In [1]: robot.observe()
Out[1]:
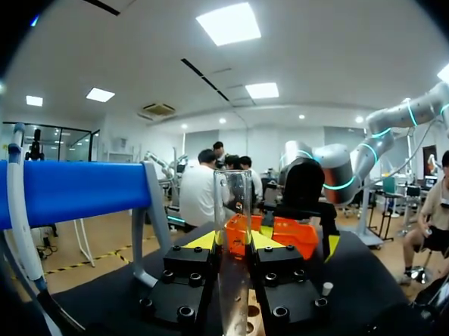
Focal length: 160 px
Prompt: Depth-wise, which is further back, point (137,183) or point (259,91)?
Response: Point (259,91)

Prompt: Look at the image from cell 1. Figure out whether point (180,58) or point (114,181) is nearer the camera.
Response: Point (114,181)

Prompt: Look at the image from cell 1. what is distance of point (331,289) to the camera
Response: About 215 mm

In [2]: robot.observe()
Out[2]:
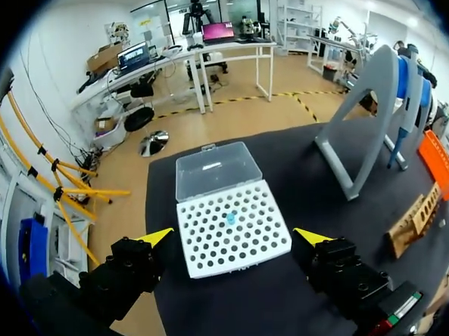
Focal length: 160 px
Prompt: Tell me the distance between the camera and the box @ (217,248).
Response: About 172 mm

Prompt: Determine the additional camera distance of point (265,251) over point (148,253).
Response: About 90 mm

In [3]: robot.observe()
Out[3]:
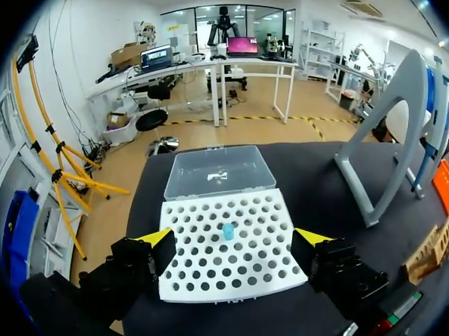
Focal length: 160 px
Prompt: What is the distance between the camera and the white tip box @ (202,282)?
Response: About 106 mm

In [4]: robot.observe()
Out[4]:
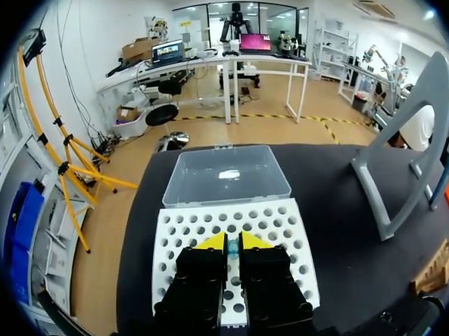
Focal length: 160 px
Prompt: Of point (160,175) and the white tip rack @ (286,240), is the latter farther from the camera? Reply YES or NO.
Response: NO

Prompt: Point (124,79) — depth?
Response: About 1237 mm

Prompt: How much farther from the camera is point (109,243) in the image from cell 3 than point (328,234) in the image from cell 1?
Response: 703 mm

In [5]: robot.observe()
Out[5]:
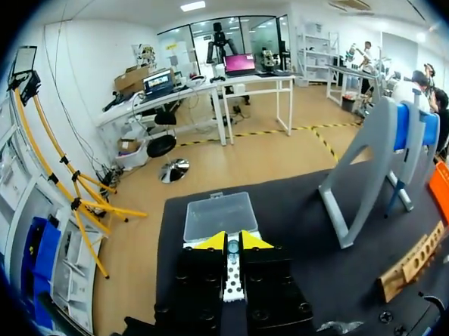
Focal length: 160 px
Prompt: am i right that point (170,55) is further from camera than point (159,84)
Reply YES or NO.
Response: YES

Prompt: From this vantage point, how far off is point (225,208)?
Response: About 335 mm

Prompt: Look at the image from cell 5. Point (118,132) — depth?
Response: About 1982 mm

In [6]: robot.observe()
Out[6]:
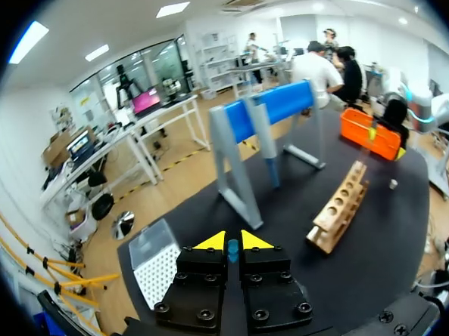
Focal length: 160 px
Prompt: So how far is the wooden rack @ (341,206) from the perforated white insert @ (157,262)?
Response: About 400 mm

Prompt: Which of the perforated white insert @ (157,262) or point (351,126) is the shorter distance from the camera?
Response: The perforated white insert @ (157,262)

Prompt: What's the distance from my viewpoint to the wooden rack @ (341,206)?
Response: About 255 mm

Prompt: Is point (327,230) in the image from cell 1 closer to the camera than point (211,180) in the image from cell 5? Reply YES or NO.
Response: YES

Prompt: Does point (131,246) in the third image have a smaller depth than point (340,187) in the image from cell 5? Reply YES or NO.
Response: YES

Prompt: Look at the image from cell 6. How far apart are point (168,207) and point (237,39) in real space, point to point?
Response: About 5147 mm

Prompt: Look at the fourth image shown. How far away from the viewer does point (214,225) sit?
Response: About 127 mm

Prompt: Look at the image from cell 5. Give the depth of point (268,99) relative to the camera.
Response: About 2811 mm

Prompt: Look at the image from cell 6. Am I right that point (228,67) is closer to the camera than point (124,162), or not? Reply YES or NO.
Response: NO

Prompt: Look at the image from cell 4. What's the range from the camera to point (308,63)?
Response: About 1136 mm

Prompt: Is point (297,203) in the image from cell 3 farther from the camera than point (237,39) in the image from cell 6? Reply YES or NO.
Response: NO

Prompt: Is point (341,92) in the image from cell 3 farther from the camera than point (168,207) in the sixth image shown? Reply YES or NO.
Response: YES

